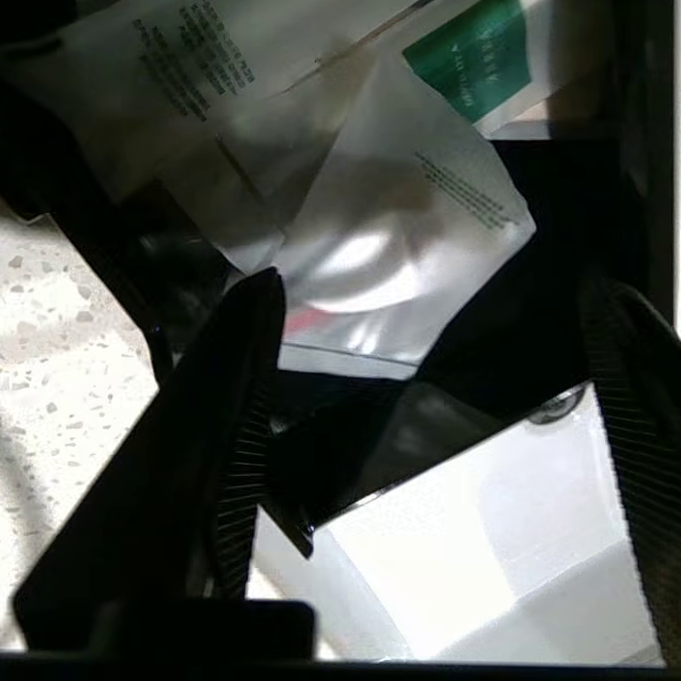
* **width across the green label:** 2.4 cm
* **the green label distance from viewpoint:** 14.8 cm
